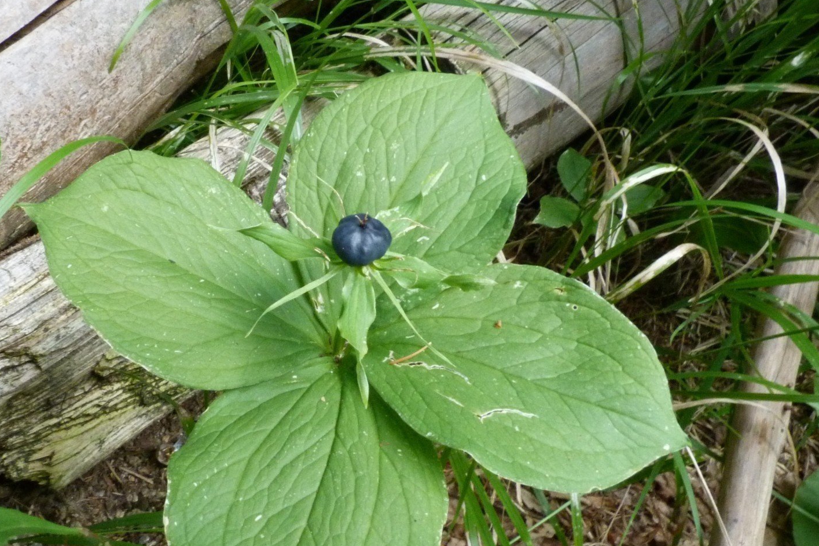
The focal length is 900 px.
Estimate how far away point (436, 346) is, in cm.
24.8
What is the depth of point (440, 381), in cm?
23.6
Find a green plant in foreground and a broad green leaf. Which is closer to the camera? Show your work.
Green plant in foreground: pixel (349, 355), depth: about 25.4 cm
Broad green leaf: pixel (302, 514), depth: about 21.8 cm
Compare the depths: 21.8 < 25.4
Closer to the camera: broad green leaf
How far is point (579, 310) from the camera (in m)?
0.241
